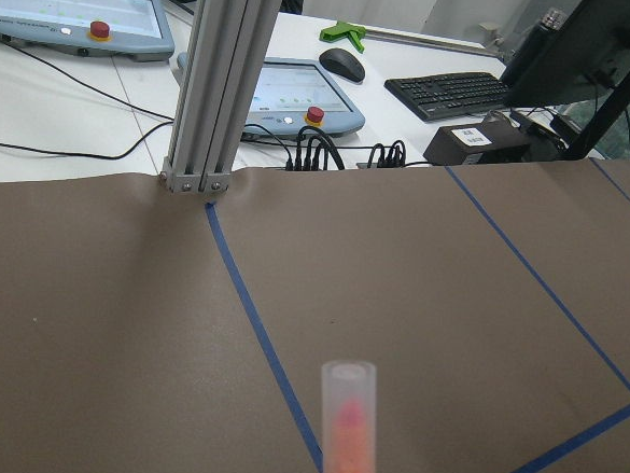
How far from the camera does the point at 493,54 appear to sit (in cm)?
158.3

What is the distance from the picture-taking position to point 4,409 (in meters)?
0.333

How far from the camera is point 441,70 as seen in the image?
1.329 meters

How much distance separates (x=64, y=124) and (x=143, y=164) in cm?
12.4

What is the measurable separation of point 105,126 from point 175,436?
1.699 feet

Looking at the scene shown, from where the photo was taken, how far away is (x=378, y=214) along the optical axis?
2.053ft

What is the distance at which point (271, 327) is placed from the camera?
454mm

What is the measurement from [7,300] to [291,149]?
533mm

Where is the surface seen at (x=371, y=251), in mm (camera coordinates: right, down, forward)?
(64, 17, 573)

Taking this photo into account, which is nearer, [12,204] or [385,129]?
[12,204]

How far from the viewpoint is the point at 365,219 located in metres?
0.610

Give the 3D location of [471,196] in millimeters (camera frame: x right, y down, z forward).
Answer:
(229, -58, 734)

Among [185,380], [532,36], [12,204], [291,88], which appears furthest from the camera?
[532,36]

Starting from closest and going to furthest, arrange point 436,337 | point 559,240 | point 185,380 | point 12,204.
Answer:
point 185,380 < point 12,204 < point 436,337 < point 559,240

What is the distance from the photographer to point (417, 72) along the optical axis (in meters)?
1.262

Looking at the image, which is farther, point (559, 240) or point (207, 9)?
point (559, 240)

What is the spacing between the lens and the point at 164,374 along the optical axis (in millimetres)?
389

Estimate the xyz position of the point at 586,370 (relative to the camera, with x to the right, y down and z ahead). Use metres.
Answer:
(0.306, 0.151, 0.562)

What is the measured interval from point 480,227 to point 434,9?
71.97 inches

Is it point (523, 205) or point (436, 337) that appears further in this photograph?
point (523, 205)

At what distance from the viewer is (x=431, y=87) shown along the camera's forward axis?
1.188 meters

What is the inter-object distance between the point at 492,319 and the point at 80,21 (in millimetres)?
798

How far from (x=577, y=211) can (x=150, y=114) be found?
70.3 cm
